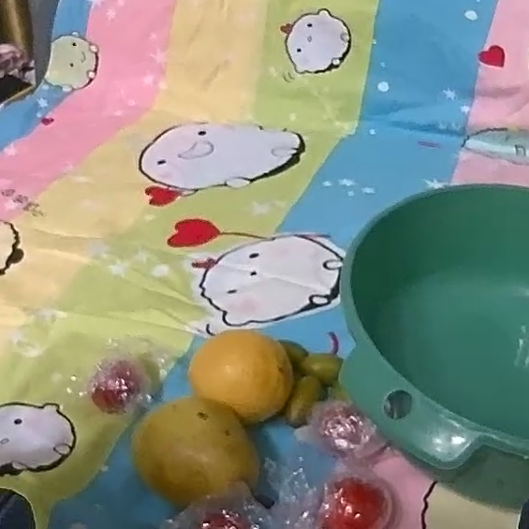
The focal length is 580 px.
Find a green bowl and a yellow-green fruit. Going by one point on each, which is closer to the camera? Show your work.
Green bowl: at (519, 324), depth ≈ 35.1 cm
Yellow-green fruit: at (191, 447), depth ≈ 25.4 cm
Compare the depths: 25.4 < 35.1
Closer to the camera: yellow-green fruit
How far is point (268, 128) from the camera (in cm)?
61.0
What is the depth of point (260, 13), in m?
0.588
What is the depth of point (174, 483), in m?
0.254
